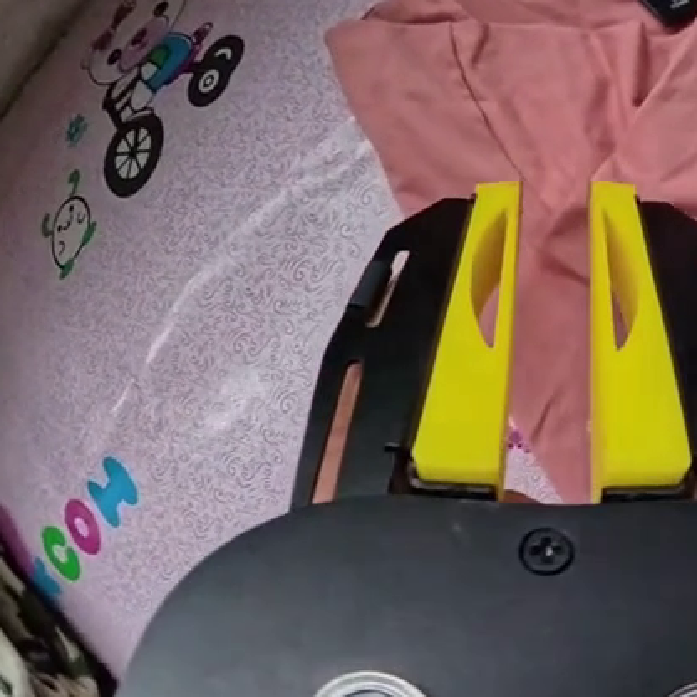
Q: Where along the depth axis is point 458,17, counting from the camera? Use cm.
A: 17.3 centimeters
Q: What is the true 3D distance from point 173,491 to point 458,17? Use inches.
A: 10.8 inches
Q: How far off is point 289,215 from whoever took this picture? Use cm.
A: 21.7 centimeters
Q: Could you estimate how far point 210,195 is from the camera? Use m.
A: 0.236 meters
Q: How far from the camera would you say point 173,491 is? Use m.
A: 0.249 meters
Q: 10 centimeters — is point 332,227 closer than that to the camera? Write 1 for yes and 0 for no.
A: 0
